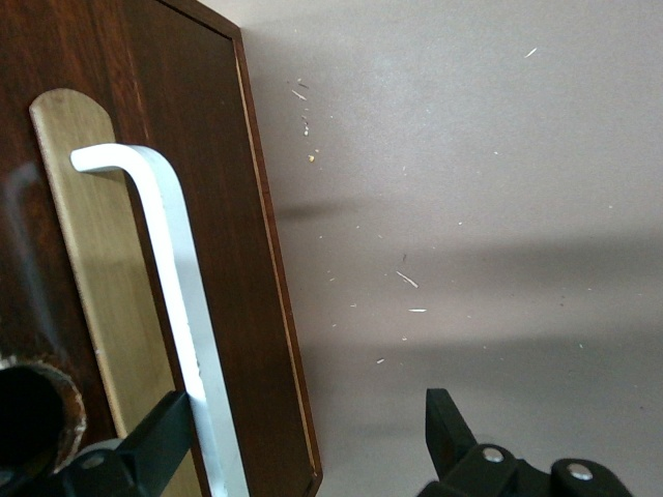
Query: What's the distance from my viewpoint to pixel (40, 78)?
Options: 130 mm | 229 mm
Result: 130 mm
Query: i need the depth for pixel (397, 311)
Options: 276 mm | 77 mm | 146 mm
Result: 276 mm
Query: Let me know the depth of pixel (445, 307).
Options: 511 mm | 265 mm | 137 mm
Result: 265 mm
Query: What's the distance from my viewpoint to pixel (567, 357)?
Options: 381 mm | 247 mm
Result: 247 mm
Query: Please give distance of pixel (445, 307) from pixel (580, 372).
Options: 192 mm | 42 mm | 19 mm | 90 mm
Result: 90 mm
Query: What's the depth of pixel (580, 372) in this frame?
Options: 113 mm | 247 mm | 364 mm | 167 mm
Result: 247 mm
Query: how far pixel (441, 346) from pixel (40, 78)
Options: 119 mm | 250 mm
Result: 250 mm
